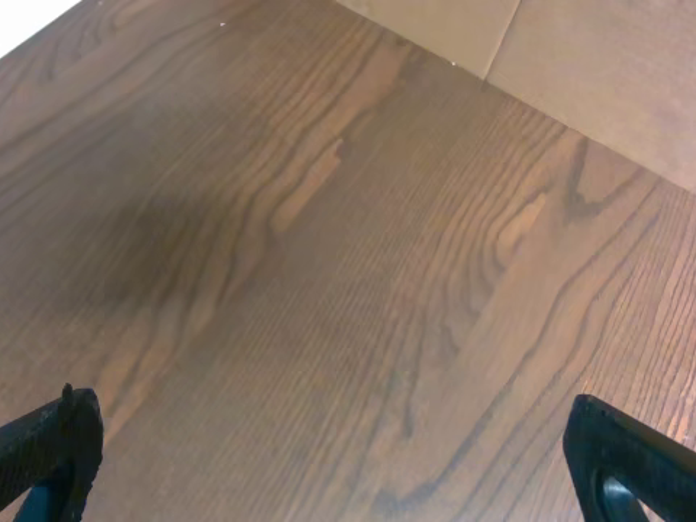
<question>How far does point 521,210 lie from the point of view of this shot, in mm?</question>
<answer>444 millimeters.</answer>
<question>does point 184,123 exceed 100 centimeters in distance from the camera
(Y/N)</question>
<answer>N.</answer>
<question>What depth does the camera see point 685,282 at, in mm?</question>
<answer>429 millimeters.</answer>
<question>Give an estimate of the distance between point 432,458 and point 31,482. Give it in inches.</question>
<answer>12.7 inches.</answer>
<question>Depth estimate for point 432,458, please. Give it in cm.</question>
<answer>35.3 centimeters.</answer>
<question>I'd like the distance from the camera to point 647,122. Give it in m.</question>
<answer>0.438 meters.</answer>
